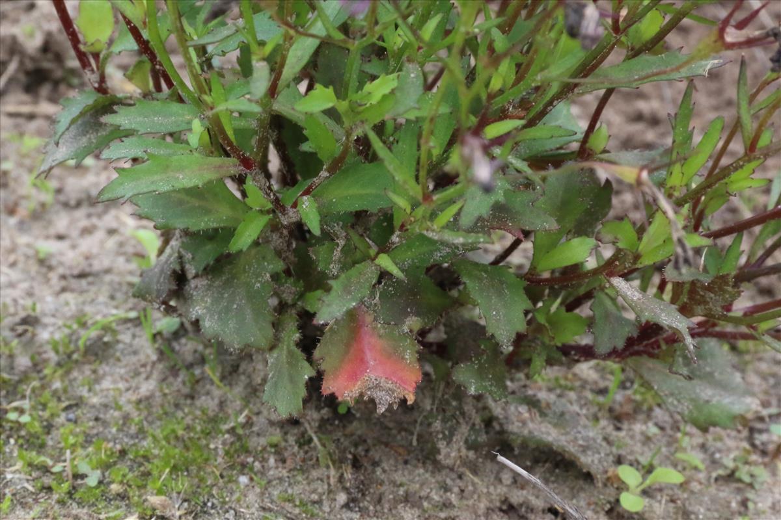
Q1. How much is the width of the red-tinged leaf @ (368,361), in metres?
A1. 0.030 m

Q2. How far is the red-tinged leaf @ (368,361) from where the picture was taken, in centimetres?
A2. 31.4 cm

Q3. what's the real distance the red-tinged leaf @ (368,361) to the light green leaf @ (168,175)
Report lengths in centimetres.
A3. 7.6 cm

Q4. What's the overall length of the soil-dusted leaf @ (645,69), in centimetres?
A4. 4.0 cm

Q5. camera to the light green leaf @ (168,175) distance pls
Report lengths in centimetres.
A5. 29.3 cm

